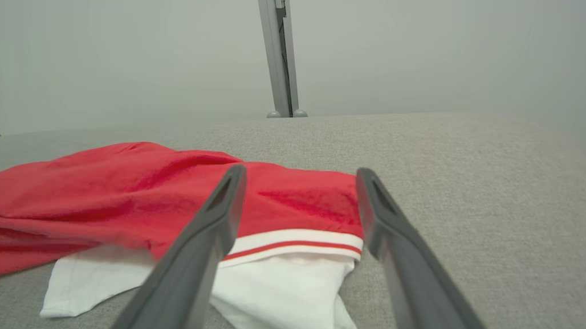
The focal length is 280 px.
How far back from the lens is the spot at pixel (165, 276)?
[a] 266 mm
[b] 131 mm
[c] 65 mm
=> c
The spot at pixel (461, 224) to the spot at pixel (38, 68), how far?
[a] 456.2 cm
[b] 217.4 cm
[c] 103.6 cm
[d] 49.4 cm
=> c
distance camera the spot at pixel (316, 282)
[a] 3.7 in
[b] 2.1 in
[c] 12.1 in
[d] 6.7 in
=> d
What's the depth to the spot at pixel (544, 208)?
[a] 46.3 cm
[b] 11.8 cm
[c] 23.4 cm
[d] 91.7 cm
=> c
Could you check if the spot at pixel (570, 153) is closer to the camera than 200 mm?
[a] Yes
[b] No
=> b
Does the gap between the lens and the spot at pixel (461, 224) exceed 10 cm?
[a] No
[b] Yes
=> b
